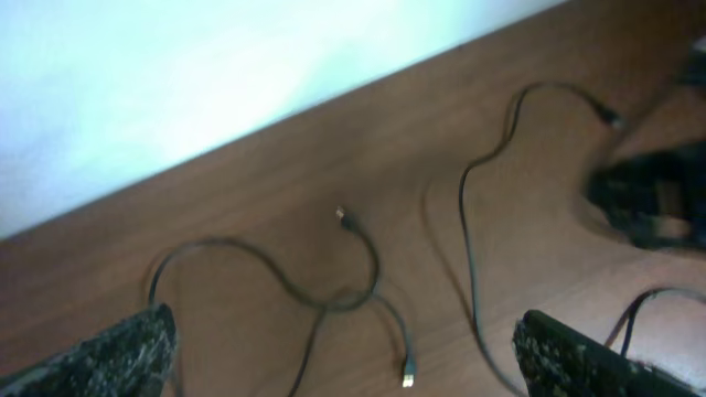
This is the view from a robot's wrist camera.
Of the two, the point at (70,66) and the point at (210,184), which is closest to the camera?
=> the point at (70,66)
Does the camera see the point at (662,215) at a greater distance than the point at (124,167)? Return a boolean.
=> false
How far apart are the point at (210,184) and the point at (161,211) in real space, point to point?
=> about 8.0 cm
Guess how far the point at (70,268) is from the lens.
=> about 51.0 cm
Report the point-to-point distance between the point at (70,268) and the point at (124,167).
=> about 16.4 cm
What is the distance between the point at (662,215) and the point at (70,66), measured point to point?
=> about 53.8 cm
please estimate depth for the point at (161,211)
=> about 53.5 cm
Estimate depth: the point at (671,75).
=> about 57.3 cm
